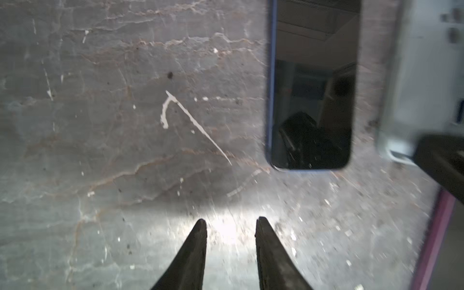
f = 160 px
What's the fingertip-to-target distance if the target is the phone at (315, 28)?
154 millimeters.
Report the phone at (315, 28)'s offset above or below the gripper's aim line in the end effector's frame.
103 millimeters up.
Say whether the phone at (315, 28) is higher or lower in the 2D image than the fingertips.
Higher.
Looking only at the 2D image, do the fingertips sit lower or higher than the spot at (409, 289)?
Higher.
